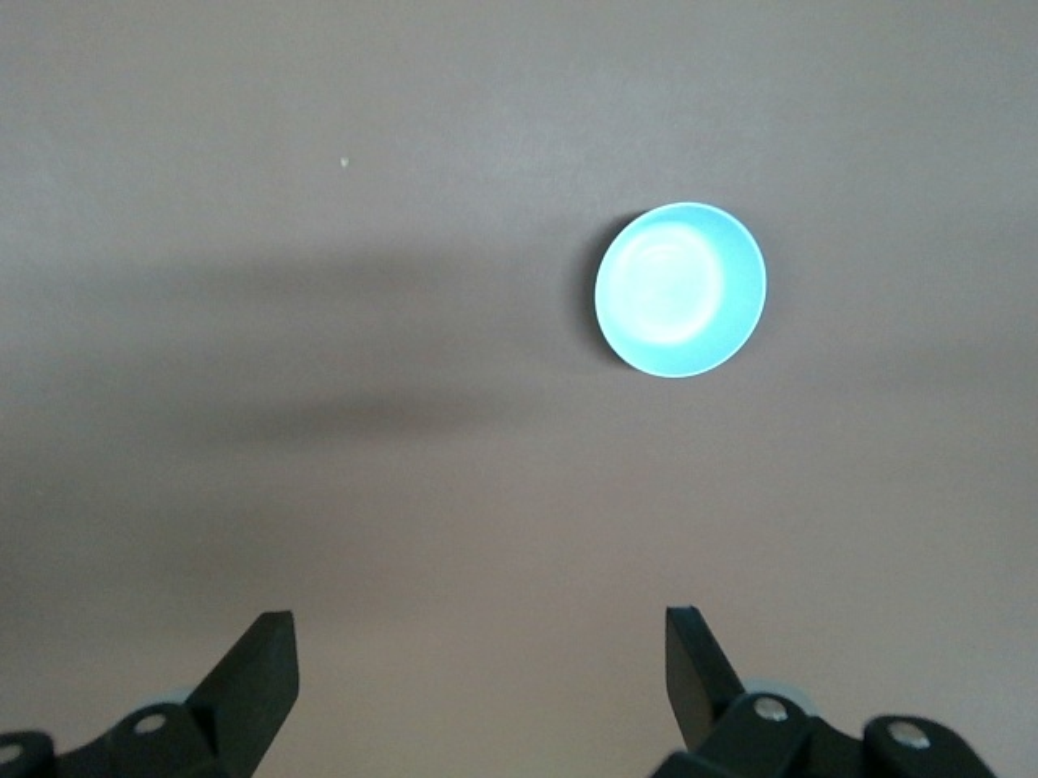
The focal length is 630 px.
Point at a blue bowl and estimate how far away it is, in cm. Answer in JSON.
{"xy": [678, 290], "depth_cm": 46.0}
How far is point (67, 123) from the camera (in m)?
0.41
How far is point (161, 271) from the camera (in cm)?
43.6
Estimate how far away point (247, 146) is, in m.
0.42
